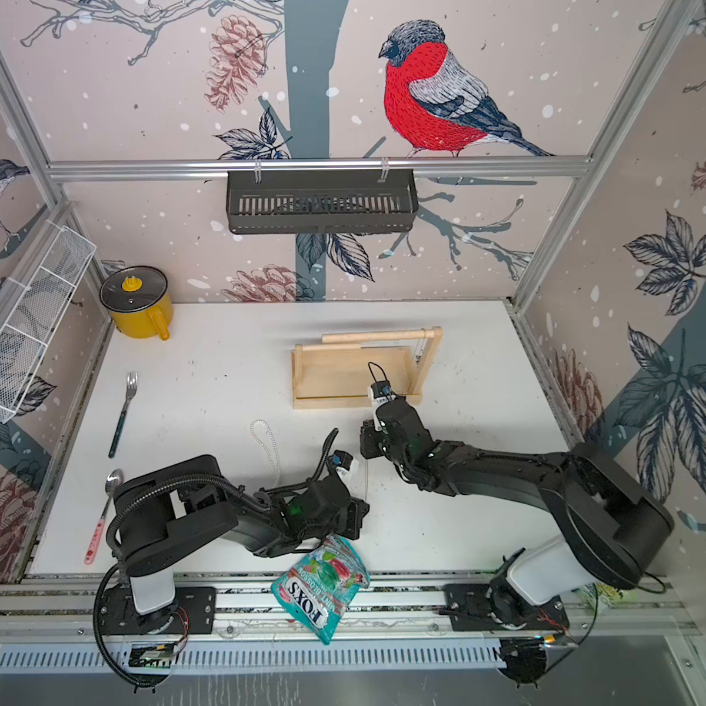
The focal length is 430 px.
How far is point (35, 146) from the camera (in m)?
0.884
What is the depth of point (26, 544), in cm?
87.3
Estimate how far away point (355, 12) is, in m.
0.765
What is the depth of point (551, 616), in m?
0.732
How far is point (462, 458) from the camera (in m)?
0.635
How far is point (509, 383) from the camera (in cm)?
105.8
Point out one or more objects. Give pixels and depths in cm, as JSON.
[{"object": "white wire mesh shelf", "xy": [0, 382], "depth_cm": 80.1}, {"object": "yellow pot with lid", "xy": [139, 300], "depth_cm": 107.7}, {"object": "black hanging metal basket", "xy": [284, 202], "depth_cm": 107.7}, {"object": "teal handled fork", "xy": [132, 378], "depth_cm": 105.5}]
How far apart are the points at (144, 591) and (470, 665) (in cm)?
54.1
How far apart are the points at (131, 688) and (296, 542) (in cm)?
35.2
